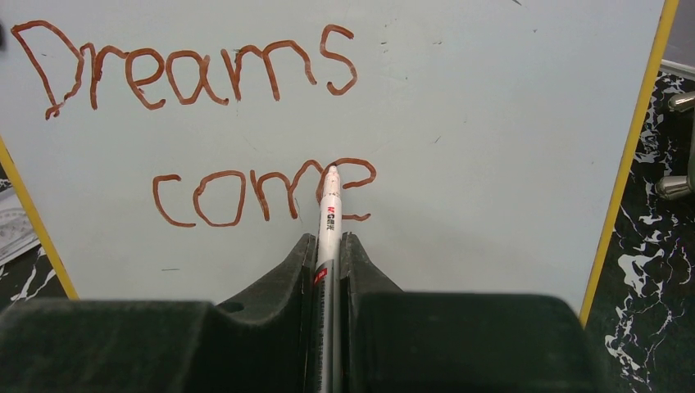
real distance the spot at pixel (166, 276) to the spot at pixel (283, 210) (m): 0.09
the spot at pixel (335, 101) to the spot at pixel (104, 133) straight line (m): 0.13
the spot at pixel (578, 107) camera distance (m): 0.19
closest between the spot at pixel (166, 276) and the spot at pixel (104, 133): spot at pixel (104, 133)
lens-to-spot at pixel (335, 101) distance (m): 0.19
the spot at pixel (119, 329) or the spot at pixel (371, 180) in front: spot at pixel (119, 329)
